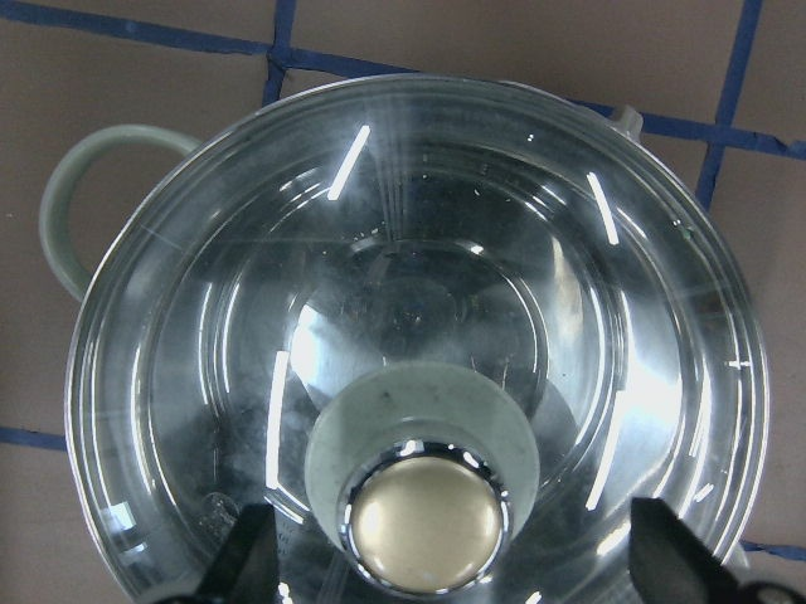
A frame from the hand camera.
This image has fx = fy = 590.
What's the distance from the claw tips to the lid seen at (239, 342)? No need to be exact.
Answer:
approximately 4 in
